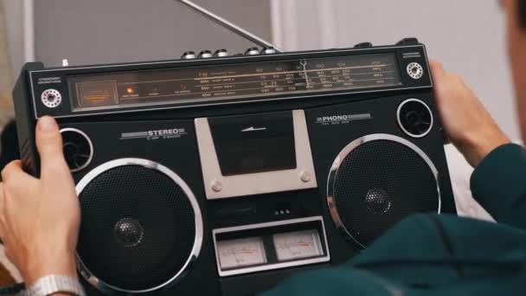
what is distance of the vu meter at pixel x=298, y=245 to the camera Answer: 147 centimeters
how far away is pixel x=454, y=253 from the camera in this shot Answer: 100 centimeters
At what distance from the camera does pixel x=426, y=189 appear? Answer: 152 centimeters
